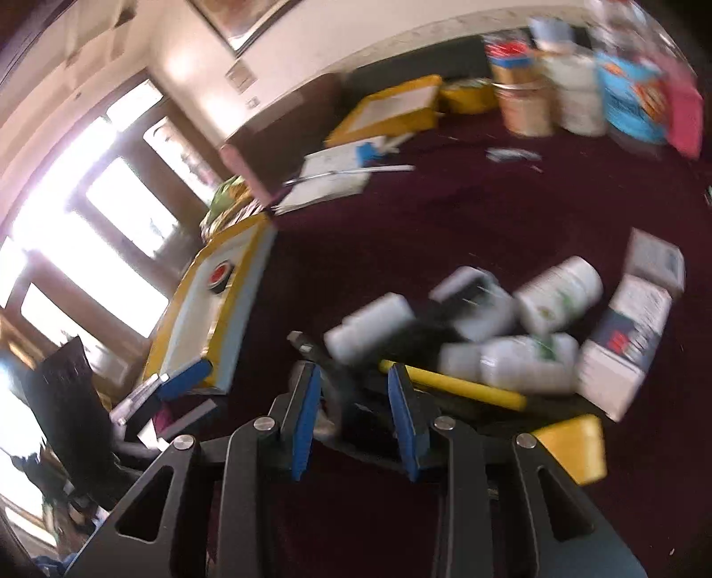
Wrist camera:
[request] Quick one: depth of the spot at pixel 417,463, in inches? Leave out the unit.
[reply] 2.6
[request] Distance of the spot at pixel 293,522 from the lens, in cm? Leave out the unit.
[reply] 15.1
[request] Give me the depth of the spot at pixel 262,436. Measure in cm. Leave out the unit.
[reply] 7.0
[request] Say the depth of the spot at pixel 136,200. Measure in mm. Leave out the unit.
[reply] 2150
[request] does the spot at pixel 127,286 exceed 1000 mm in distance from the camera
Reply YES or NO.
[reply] YES.
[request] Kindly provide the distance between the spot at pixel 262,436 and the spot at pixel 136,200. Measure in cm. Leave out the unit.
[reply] 336.0
